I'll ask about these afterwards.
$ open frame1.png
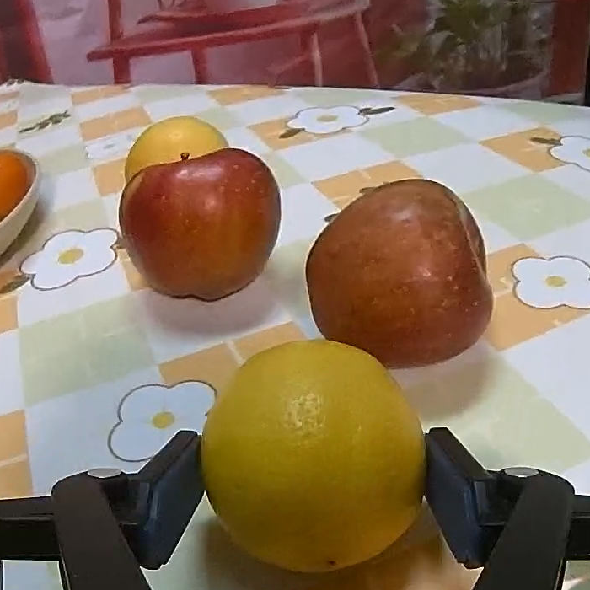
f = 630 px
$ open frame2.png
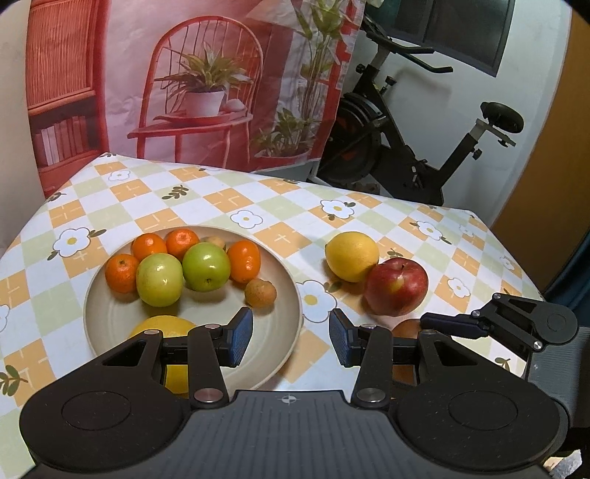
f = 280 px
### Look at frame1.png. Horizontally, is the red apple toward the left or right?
left

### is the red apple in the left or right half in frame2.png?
right

